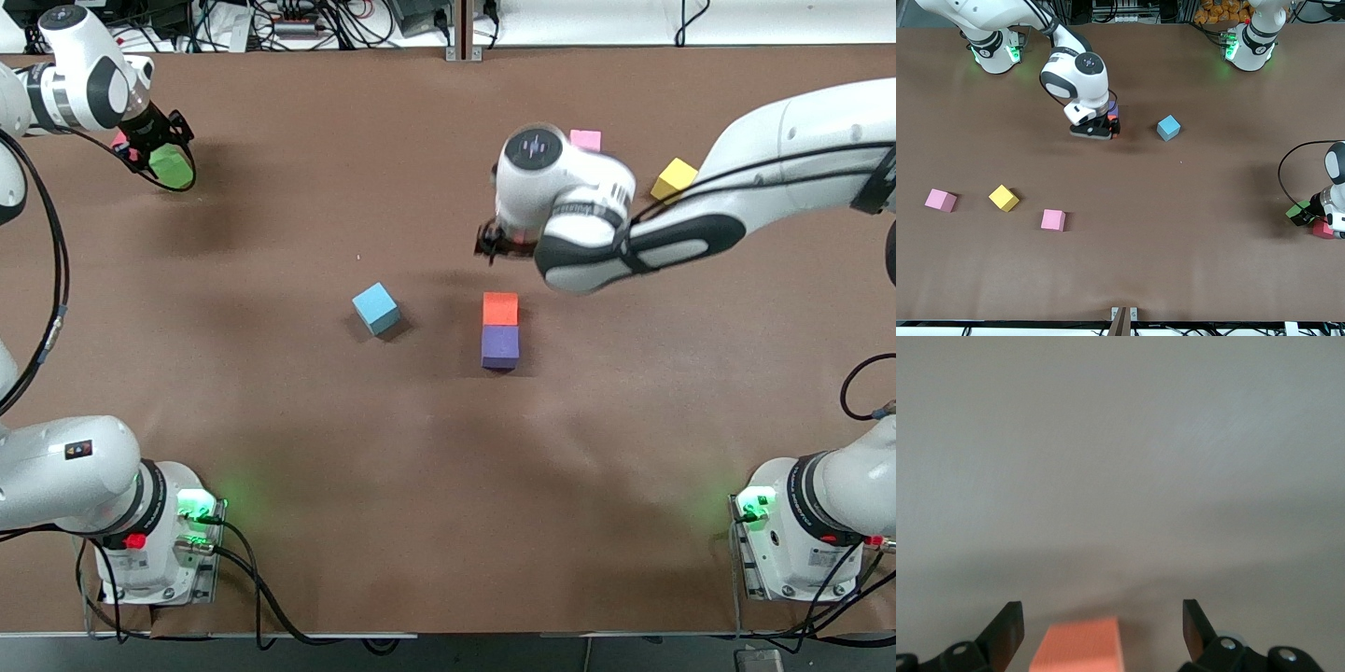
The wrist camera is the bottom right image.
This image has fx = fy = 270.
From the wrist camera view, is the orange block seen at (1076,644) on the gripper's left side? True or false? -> true
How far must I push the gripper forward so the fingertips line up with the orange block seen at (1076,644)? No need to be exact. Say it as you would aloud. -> three centimetres
